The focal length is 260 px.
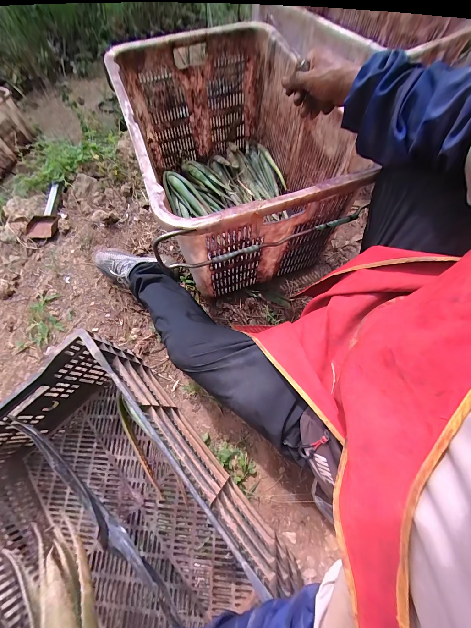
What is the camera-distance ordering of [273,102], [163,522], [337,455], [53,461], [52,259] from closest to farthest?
[337,455] → [53,461] → [163,522] → [273,102] → [52,259]

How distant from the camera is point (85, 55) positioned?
140.9 cm

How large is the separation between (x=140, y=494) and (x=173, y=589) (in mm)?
168

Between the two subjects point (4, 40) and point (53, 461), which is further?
point (4, 40)

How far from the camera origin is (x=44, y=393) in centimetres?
51.9

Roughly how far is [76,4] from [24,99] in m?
0.55

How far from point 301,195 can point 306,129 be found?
28.9 cm

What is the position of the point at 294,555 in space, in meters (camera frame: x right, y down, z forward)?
(0.114, 0.469, 0.508)

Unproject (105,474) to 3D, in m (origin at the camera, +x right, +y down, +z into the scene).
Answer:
(-0.283, 0.348, 0.566)

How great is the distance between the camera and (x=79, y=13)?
53.62 inches

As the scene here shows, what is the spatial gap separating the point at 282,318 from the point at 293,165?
1.398 feet

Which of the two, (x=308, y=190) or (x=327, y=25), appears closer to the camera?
(x=308, y=190)

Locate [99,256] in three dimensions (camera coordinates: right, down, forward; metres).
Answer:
(-0.377, -0.158, 0.723)

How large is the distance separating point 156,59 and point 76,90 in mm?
1170

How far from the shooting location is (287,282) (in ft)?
2.49

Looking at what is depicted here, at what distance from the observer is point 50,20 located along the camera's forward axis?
141.9 centimetres

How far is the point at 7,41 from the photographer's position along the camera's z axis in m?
1.48

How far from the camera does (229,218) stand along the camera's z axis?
0.47m

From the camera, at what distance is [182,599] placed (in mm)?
475

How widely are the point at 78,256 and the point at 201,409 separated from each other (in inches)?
23.74

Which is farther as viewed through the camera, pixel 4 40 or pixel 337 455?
pixel 4 40

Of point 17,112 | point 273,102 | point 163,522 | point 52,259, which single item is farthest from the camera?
point 17,112

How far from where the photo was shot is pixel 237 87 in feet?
2.35
